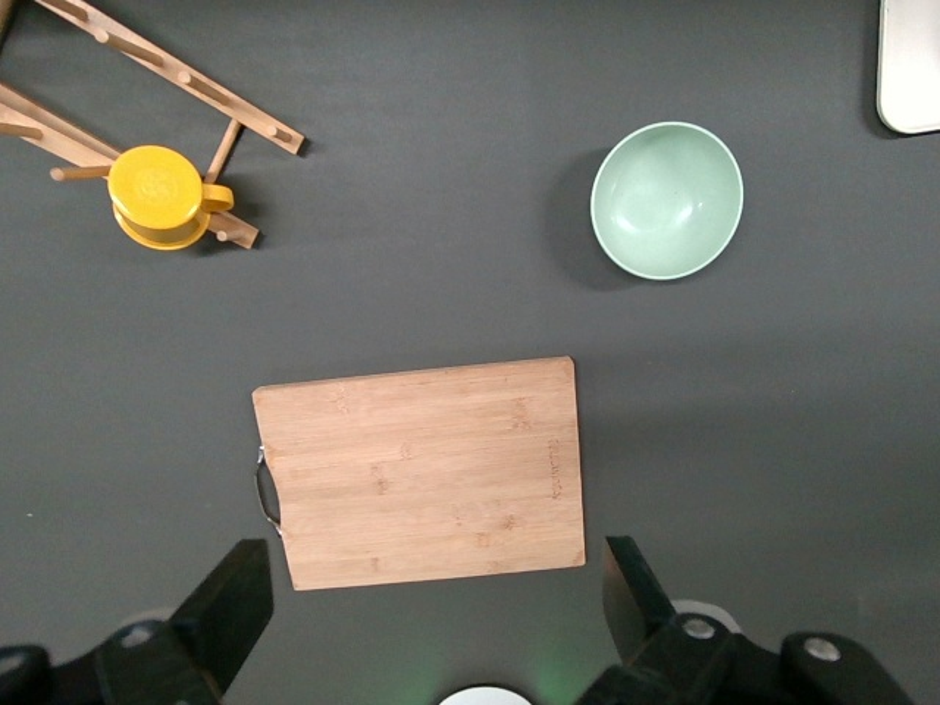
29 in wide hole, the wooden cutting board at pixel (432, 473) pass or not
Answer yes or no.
Yes
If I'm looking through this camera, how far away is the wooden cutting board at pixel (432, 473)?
Maybe 0.601 m.
